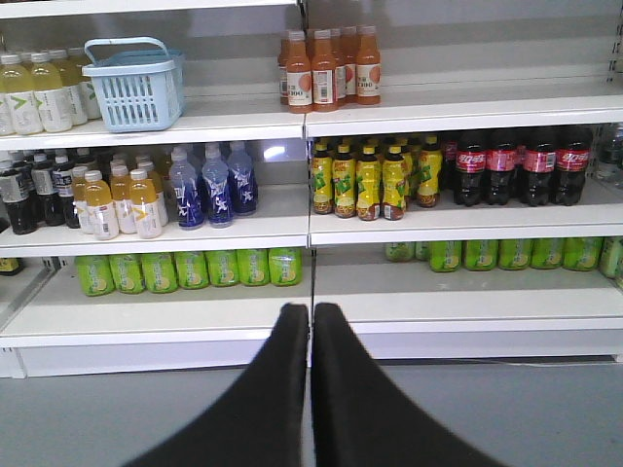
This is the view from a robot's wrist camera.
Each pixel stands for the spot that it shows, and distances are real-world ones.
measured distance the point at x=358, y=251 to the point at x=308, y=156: 0.4 metres
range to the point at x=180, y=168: 1.3 metres
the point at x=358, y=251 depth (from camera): 1.7 metres
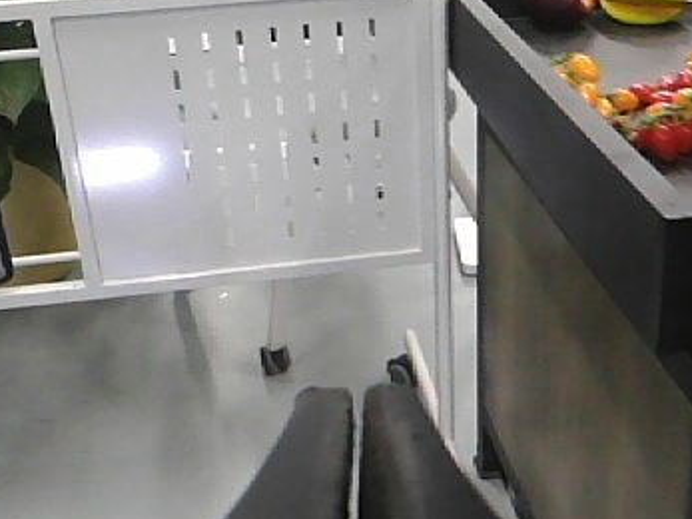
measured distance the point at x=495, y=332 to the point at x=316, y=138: 0.4 metres
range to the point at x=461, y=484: 0.1 metres
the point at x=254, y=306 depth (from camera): 2.0 metres
